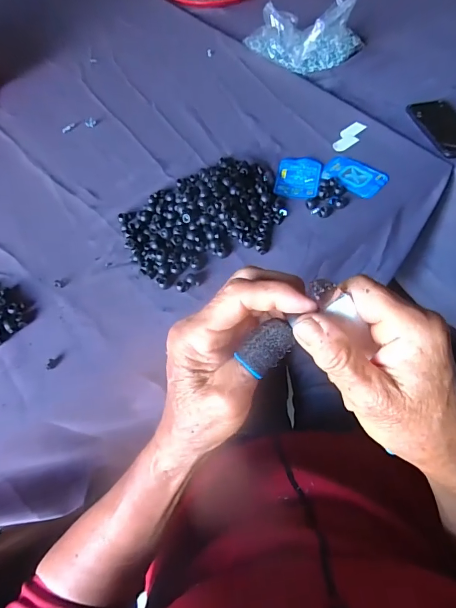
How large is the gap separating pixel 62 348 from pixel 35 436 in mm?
102

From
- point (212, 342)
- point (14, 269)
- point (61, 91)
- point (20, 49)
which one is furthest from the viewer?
point (20, 49)

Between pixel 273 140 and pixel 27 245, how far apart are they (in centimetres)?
42.6

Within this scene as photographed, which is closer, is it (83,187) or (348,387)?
(348,387)

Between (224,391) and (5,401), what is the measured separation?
34.6 centimetres

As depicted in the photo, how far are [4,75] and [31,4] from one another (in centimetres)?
41.3

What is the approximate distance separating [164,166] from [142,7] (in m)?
0.712

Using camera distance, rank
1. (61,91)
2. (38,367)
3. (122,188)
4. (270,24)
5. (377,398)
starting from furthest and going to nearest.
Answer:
(61,91)
(270,24)
(122,188)
(38,367)
(377,398)

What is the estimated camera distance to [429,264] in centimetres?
75.7

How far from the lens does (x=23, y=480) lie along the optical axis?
49.1 centimetres

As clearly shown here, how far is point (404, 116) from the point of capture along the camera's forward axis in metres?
0.718

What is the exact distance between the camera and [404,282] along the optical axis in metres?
0.838

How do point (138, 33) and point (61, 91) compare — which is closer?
point (61, 91)

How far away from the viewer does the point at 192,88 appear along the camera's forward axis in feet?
2.765

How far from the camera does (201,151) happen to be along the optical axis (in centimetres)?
70.6

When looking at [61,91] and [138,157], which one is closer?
[138,157]

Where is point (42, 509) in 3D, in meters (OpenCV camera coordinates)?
(-0.236, 0.263, 0.515)

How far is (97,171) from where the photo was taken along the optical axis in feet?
2.271

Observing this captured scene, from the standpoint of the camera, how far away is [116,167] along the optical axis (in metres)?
0.695

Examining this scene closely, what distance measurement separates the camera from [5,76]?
931mm

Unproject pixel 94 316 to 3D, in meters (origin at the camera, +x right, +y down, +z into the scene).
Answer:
(-0.164, 0.017, 0.507)

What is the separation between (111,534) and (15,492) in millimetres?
297

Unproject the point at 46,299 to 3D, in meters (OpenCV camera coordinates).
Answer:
(-0.230, -0.004, 0.529)
